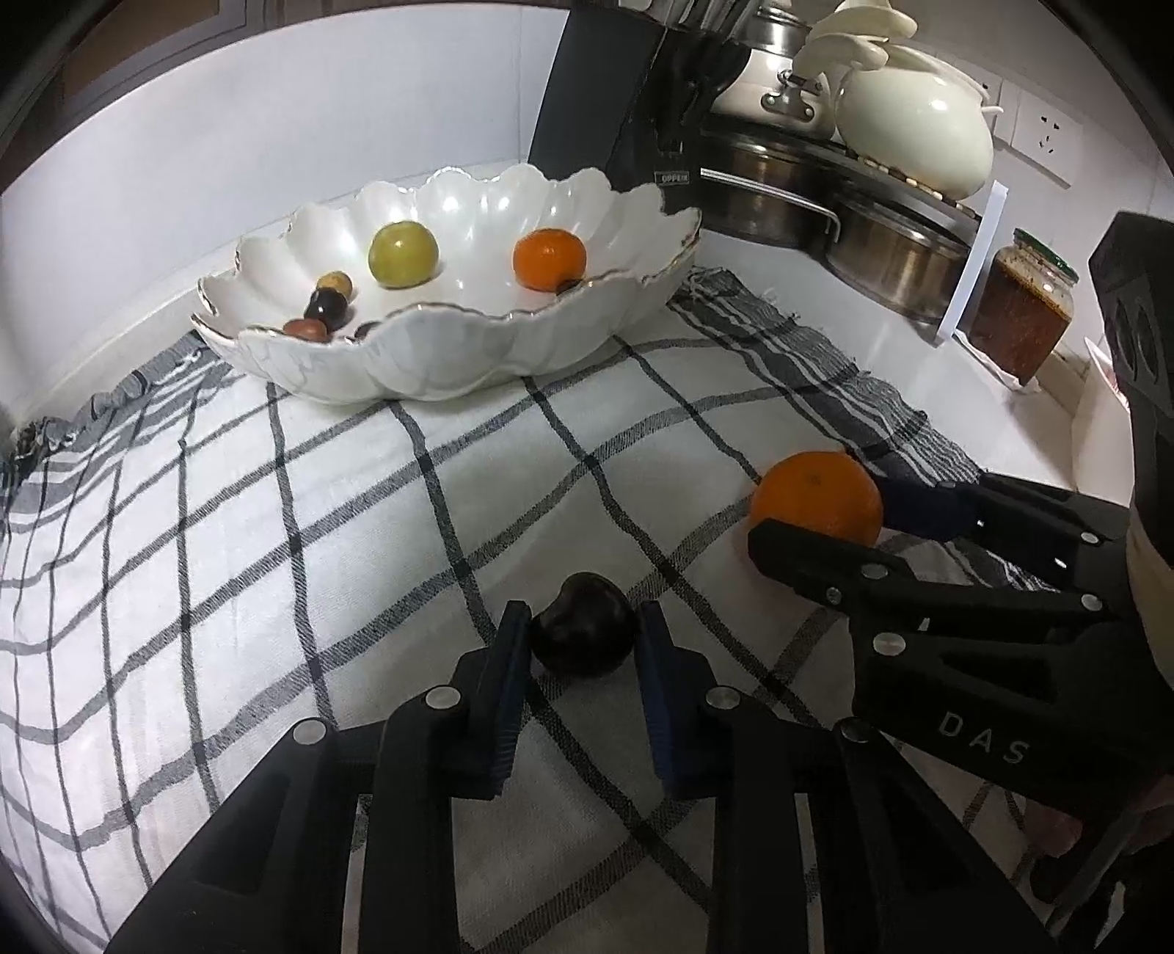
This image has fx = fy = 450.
Measuring how far the small dark wrinkled fruit @ 585,634 is from the orange fruit @ 821,492, with the tape's end hooked on the small dark wrinkled fruit @ 585,634, which way does the tape run across the photo: right or left?
right
Which side of centre would the orange fruit @ 821,492 appear on in a copy of this photo wrongly mirrored left-to-right twice, right or left?
right
